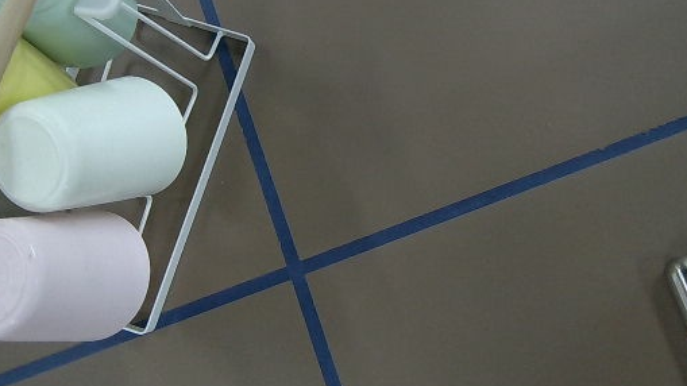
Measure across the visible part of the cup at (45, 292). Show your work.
True size: about 6.3 cm
Opposite edges: (45, 216), (45, 340)
Size in pixels = 340 - 216 = 124 px
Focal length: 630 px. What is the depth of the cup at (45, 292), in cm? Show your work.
Depth = focal length * true size / size in pixels = 630 * 6.3 / 124 = 32.0 cm
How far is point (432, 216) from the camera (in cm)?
44.6
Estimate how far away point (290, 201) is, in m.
0.46
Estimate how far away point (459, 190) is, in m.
0.45
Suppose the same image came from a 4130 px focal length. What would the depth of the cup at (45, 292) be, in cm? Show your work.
Depth = focal length * true size / size in pixels = 4130 * 6.3 / 124 = 209.8 cm
